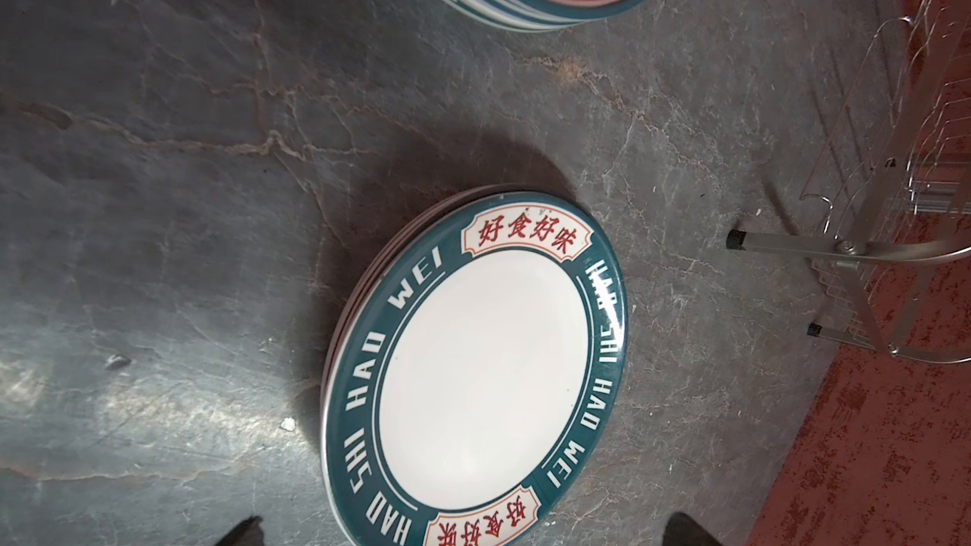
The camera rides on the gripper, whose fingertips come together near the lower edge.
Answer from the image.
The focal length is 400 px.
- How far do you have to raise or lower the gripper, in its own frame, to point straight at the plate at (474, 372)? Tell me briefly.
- It's 4.0 centimetres down.
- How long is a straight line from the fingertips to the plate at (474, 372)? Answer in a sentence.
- Distance from the claw tips to the plate at (474, 372) is estimated at 12.4 centimetres.
